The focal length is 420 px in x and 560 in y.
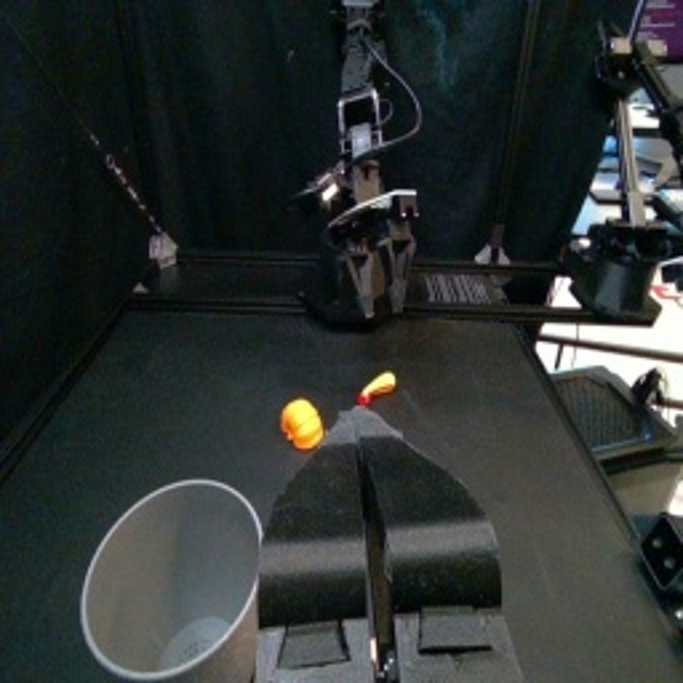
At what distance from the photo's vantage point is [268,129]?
37.84 inches
